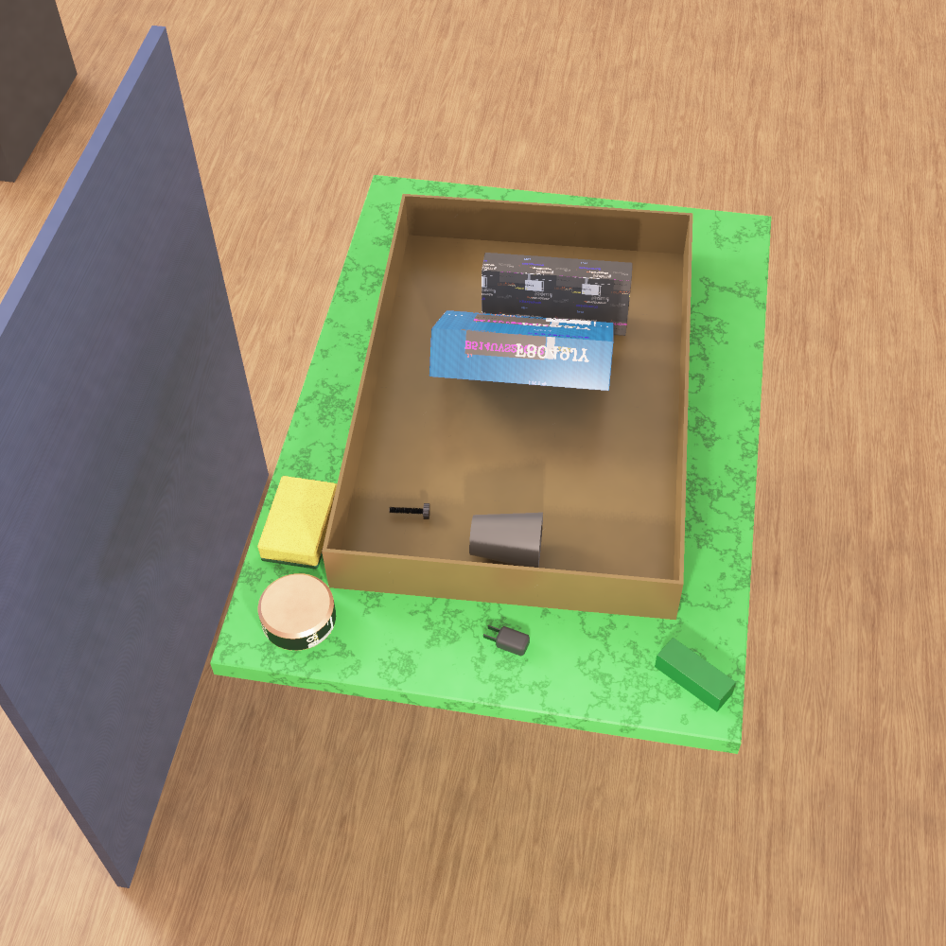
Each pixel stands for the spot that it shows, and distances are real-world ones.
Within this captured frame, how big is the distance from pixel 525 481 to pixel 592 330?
0.206 meters

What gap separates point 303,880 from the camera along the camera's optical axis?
215.1 cm

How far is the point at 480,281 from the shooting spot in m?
1.822

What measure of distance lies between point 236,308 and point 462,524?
1.520m

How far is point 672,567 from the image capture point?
1.533 metres

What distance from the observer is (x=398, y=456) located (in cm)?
163.8

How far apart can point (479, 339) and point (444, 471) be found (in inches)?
6.68

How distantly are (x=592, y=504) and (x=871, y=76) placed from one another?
2291 mm

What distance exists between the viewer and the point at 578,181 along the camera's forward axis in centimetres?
318.2

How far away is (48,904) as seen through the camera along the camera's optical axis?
6.997ft

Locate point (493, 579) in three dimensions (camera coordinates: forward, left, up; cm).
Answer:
(147.1, -2.3, -11.9)

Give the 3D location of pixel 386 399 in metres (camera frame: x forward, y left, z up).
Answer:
(1.695, 0.111, 0.094)

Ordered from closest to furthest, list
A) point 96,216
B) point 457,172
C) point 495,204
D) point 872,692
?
point 96,216 < point 495,204 < point 872,692 < point 457,172

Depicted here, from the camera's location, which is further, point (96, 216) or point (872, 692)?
point (872, 692)

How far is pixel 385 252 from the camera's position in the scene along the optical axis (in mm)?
1865

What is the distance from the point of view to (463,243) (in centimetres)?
186.9

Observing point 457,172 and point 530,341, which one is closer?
point 530,341

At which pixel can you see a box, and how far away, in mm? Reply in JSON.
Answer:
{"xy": [557, 289], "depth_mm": 1708}
